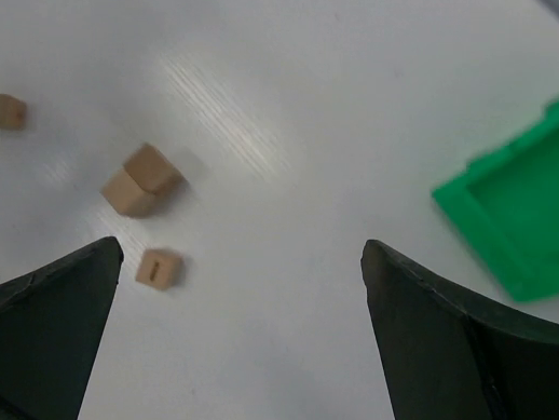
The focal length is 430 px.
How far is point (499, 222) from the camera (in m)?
0.389
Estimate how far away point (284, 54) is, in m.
0.423
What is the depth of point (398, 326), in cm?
11.0
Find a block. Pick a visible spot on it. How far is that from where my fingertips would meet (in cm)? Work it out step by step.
Where the fingertips would meet: at (239, 248), depth ≈ 14.9 cm
Block: at (2, 111), depth ≈ 41.7 cm
Ahead = object depth - fingertip depth = 41.7 - 14.9 = 26.8 cm
Right of the fingertips ≈ -24.5 cm
Down from the fingertips ≈ -10.1 cm
Total distance = sqrt(ahead^2 + right^2 + down^2) = sqrt(26.8^2 + (-24.5)^2 + (-10.1)^2) = 37.7 cm
